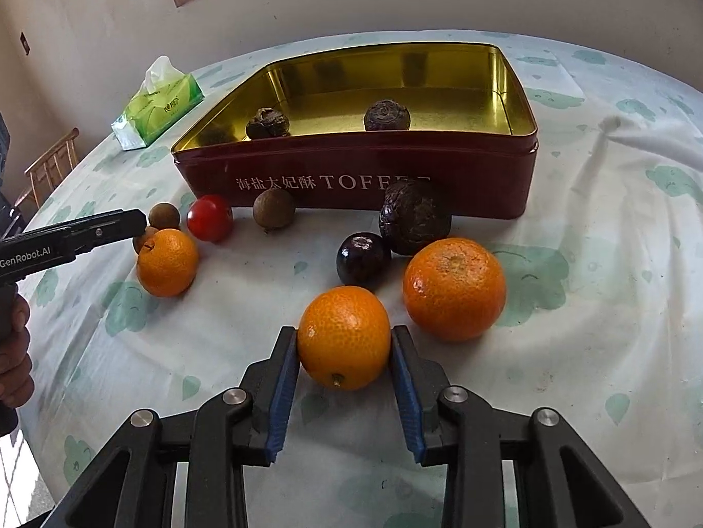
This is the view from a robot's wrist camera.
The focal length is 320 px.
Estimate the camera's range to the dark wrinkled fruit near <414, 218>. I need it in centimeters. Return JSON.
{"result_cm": 14.2}
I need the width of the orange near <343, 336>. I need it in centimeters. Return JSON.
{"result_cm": 3.3}
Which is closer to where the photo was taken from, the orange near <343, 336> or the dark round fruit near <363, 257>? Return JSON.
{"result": "orange"}
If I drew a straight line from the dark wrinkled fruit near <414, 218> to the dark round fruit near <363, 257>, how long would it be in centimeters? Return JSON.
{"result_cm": 3.0}
